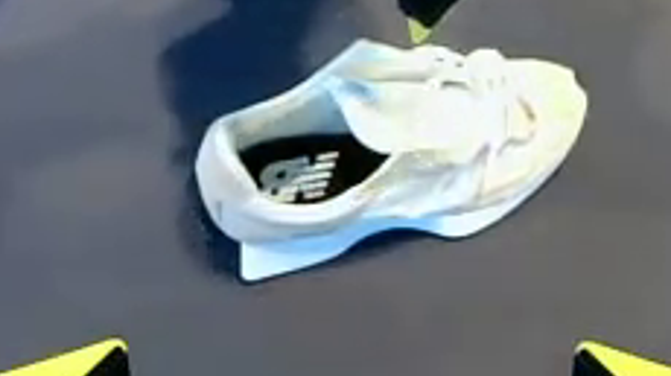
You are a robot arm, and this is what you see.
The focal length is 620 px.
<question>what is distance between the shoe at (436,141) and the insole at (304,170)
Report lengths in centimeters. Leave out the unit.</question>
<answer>10</answer>
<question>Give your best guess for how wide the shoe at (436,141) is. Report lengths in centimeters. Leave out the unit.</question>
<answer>12</answer>
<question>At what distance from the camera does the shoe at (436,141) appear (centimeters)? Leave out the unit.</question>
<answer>37</answer>
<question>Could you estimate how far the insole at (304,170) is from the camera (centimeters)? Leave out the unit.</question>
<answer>41</answer>
